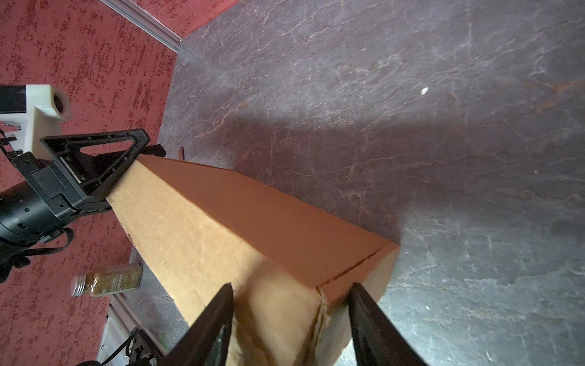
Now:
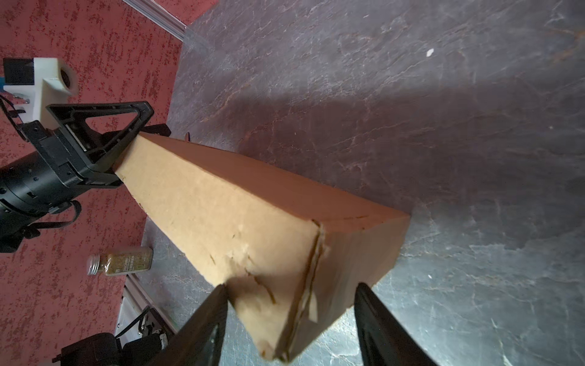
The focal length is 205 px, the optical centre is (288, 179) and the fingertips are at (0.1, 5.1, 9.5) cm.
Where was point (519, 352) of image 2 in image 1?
out of view
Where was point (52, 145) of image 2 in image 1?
[45, 178]
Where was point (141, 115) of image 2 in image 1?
[137, 143]
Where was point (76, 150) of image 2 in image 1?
[71, 182]
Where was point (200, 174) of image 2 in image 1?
[204, 219]
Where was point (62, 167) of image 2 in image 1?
[54, 199]
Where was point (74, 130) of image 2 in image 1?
[68, 162]
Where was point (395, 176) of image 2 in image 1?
[393, 207]
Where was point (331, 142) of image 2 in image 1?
[330, 169]
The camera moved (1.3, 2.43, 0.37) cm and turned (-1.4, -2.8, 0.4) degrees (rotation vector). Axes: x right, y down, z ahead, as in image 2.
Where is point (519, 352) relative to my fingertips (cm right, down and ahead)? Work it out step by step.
In image 1: out of view, so can't triangulate
Estimated depth: about 14.2 cm
Right of the camera: about 16.0 cm
Down from the camera: about 11.2 cm
Offset = (right, down, depth) - fingertips = (16.0, 11.2, 14.2) - (0.1, 5.1, 9.5) = (15.9, 6.1, 4.7) cm
Would the fingertips close on that exact spot? no
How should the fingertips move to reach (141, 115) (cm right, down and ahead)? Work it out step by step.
In image 1: (137, 143)
Lens distortion: small, but non-square pixels can throw off triangulation
Estimated depth: about 22.6 cm
Right of the camera: about -16.3 cm
Down from the camera: about -6.5 cm
Offset = (right, down, depth) - fingertips = (-16.3, -6.5, 22.6) - (0.1, 5.1, 9.5) = (-16.4, -11.6, 13.1) cm
Would the fingertips close on that exact spot? no
